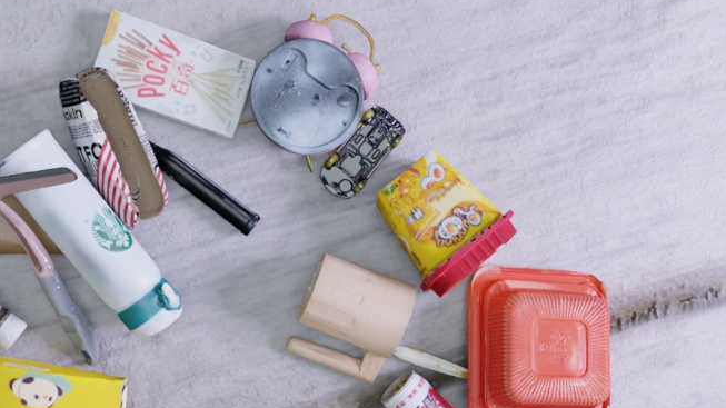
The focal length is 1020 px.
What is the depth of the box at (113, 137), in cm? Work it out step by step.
Edges: (81, 71), (149, 218)
True span ≈ 16.5 cm
Span in pixels = √((149 - 81)² + (218 - 71)²) = 162 px
Distance from the camera = focal length × true span / span in pixels = 1020 × 16.5 / 162 = 103.9 cm
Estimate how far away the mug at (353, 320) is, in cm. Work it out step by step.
Edges: (303, 301), (402, 338)
True span ≈ 11.3 cm
Span in pixels = √((402 - 303)² + (338 - 301)²) = 106 px
Distance from the camera = focal length × true span / span in pixels = 1020 × 11.3 / 106 = 108.7 cm
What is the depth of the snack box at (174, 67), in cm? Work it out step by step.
Edges: (99, 48), (246, 101)
True span ≈ 16.2 cm
Span in pixels = √((246 - 99)² + (101 - 48)²) = 156 px
Distance from the camera = focal length × true span / span in pixels = 1020 × 16.2 / 156 = 105.9 cm
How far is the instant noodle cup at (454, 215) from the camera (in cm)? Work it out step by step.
Edges: (402, 171), (479, 265)
True span ≈ 12.8 cm
Span in pixels = √((479 - 402)² + (265 - 171)²) = 122 px
Distance from the camera = focal length × true span / span in pixels = 1020 × 12.8 / 122 = 107.0 cm
